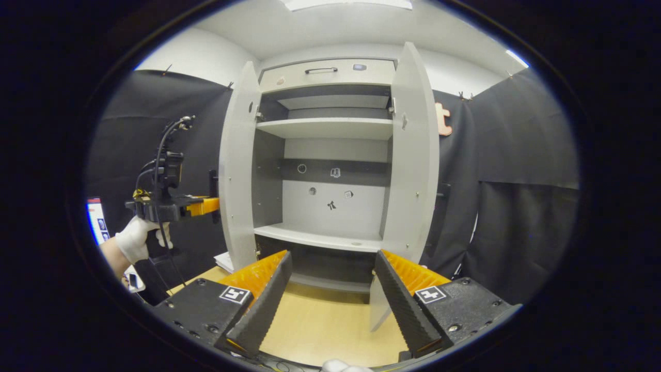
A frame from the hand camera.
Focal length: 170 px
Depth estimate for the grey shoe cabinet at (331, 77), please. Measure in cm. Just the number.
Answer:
43.7
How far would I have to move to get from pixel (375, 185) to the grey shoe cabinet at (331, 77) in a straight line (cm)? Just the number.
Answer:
54.8
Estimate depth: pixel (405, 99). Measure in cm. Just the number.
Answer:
28.5
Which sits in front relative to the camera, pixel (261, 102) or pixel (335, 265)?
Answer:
pixel (261, 102)
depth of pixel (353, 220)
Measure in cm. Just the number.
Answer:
78.3
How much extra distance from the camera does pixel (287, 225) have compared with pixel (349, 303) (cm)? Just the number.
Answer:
25.2
